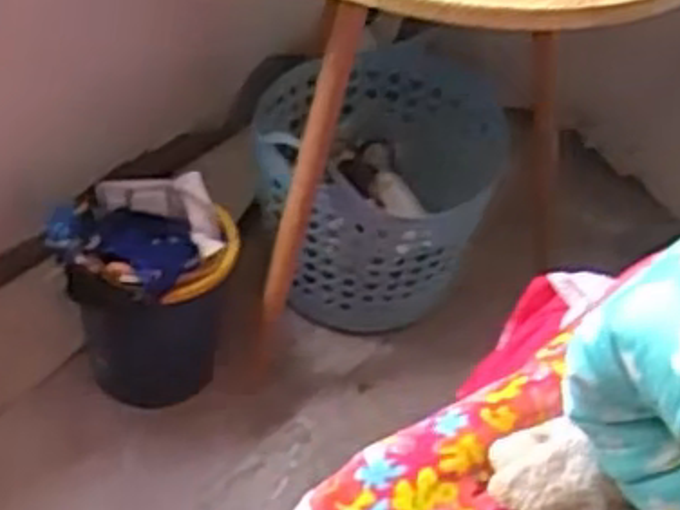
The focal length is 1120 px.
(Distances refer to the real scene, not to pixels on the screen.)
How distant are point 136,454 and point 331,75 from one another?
2.007 feet

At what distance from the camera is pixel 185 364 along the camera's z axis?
160.0cm

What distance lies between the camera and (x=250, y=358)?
63.71 inches

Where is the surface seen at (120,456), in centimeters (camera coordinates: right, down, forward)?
(-30.7, 28.1, 154.6)

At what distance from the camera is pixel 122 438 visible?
5.117 ft

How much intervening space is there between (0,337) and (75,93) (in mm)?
358

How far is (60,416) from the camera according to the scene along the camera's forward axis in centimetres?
154.3

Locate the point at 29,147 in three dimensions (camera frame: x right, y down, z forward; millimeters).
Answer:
(-433, -150, 1550)

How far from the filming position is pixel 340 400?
62.92 inches

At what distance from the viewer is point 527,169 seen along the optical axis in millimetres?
1920

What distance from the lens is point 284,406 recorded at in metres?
1.576

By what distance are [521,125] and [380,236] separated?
0.516 m

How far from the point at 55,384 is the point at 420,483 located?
934 millimetres

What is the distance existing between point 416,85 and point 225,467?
63.3 centimetres

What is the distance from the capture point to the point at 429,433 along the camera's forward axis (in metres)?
0.767

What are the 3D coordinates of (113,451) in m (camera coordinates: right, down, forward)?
(-0.318, 0.274, 1.549)

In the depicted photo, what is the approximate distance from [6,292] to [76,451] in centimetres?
25.6

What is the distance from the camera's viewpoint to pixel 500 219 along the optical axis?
1955 mm
